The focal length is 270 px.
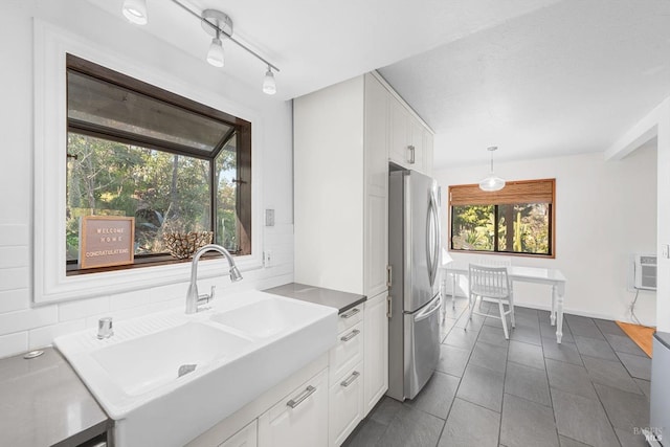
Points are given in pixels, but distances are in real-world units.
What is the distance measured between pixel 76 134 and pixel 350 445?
2.24m

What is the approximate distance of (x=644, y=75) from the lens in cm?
191

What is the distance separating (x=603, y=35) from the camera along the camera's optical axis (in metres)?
1.50

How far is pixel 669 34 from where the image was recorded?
1.48 m

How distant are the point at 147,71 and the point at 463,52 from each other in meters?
1.81

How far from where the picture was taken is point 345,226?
5.88 feet

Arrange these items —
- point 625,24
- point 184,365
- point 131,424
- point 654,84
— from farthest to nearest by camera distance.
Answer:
point 654,84 > point 625,24 > point 184,365 > point 131,424

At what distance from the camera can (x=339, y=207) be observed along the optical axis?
5.97 feet

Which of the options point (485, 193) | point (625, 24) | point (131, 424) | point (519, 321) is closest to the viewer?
point (131, 424)

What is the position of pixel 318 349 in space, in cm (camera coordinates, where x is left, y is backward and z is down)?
(8, -126, 60)

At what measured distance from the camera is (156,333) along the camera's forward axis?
1.12 metres

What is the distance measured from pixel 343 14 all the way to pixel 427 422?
96.1 inches

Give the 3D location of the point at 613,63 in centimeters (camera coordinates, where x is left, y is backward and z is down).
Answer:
(-186, -177, -107)

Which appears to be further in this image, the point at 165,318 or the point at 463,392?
the point at 463,392

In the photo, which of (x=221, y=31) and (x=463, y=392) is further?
(x=463, y=392)

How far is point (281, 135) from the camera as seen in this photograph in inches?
79.2

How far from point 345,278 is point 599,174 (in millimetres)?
4428

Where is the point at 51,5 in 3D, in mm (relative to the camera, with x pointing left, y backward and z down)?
(1100, -1033, -846)

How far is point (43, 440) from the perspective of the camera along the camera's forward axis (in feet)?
1.80

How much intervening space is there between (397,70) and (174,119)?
1511mm

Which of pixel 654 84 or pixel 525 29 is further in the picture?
pixel 654 84

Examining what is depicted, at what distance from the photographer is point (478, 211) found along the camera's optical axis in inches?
192

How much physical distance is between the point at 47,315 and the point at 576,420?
3080 mm
